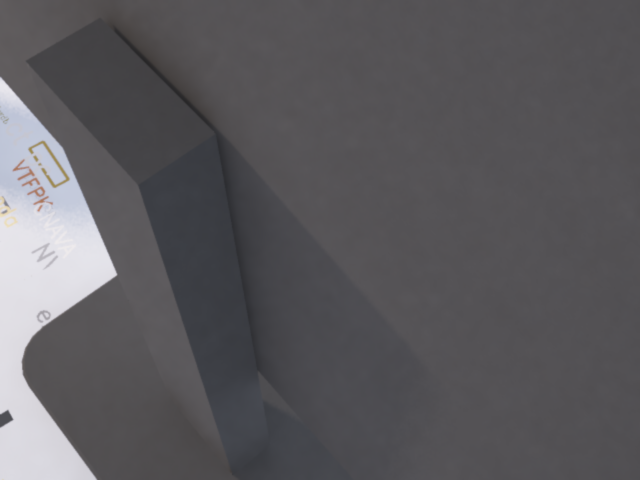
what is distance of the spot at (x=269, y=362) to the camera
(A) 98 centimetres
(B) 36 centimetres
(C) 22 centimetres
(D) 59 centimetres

B

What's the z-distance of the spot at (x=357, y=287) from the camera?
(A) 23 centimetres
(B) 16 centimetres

A

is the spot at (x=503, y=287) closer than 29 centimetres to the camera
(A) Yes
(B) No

A

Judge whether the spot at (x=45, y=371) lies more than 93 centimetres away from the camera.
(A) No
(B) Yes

A

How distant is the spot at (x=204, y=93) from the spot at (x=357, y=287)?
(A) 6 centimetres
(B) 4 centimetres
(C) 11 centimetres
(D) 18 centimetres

A

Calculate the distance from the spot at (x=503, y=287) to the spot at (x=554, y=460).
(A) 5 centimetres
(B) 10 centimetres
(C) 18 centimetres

A

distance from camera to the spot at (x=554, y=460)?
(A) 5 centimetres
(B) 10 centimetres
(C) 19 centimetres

C

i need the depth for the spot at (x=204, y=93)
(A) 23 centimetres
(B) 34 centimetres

A

